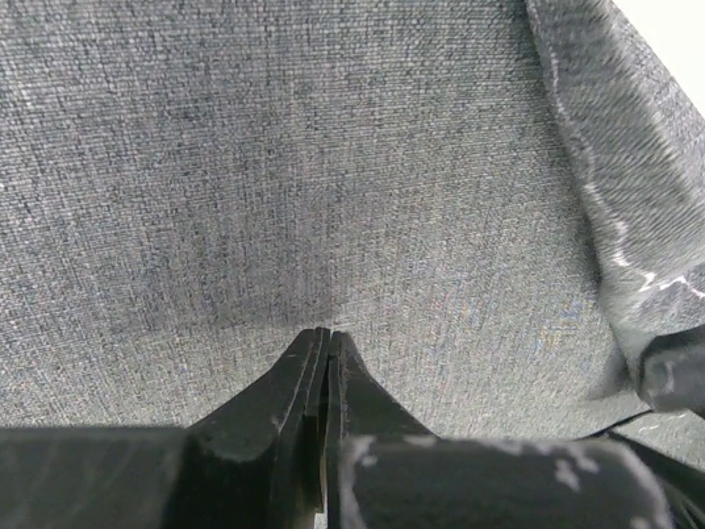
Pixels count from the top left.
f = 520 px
Query: What's the distance to the spot at pixel x=78, y=295 from the camera position?
Result: 11.4 centimeters
Query: which of the spot at pixel x=119, y=65 and the spot at pixel x=304, y=346 does the camera see from farther away
Result: the spot at pixel x=304, y=346
Query: How far from the camera would you say the spot at pixel x=70, y=370 is?
Result: 12.7 centimeters
Query: Tell me which of the spot at pixel x=621, y=153 and the spot at pixel x=200, y=184 sits nearer to the lens.
Result: the spot at pixel x=200, y=184
Query: What is the distance between the camera and the spot at pixel x=442, y=296?
Result: 15.6 centimeters
